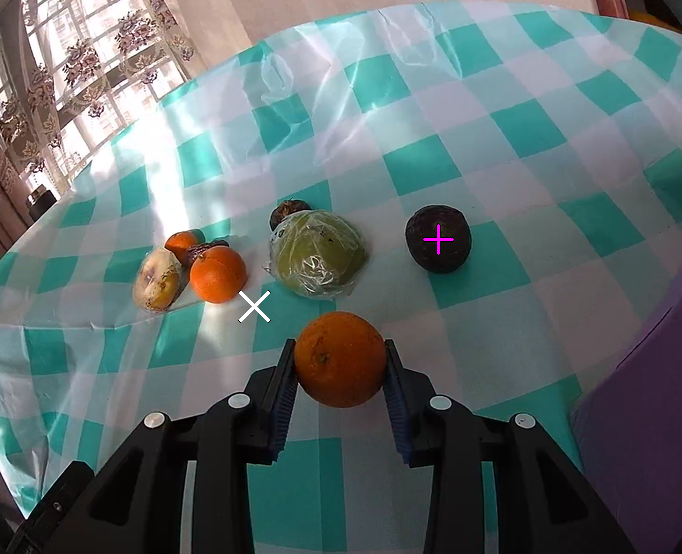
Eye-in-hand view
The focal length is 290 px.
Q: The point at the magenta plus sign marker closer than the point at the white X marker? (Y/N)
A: Y
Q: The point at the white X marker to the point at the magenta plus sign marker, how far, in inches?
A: 5 inches
